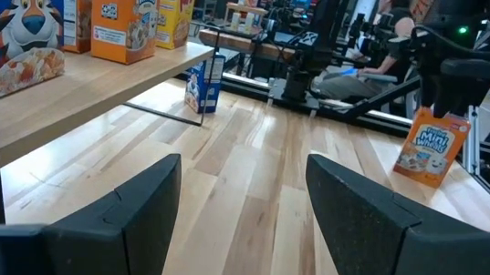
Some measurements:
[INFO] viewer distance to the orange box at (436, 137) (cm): 48.2
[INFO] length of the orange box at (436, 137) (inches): 4.8
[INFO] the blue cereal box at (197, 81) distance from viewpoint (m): 0.593
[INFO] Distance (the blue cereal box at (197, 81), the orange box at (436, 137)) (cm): 43.0
